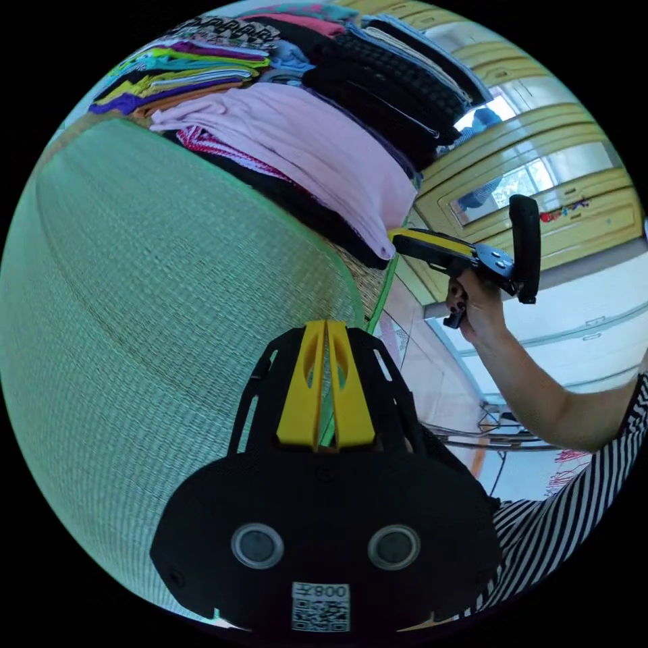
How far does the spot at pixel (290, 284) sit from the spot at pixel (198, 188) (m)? 0.219 meters.
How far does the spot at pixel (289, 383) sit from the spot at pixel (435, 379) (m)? 1.779 meters.
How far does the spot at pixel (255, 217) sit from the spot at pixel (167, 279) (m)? 0.151 meters.
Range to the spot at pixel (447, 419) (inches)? 63.2 inches.
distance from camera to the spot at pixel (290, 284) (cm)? 25.3 centimeters.
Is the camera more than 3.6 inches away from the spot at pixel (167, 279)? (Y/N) Y.
